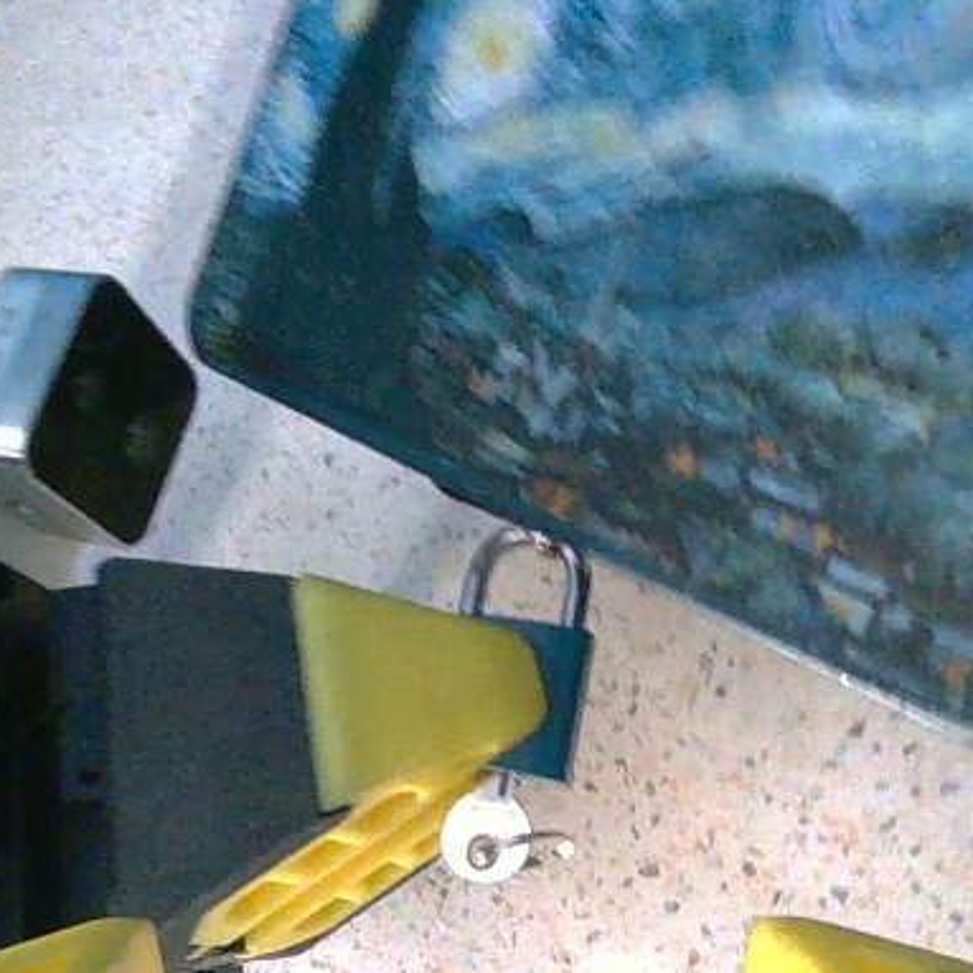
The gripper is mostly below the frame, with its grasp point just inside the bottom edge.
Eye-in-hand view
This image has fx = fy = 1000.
how far ahead along the gripper direction is the padlock at [565, 646]
(Unit: mm) No need to be exact.
=> 68mm.
I'm aiming for the padlock at [565, 646]: left or right from here?
=> Right.
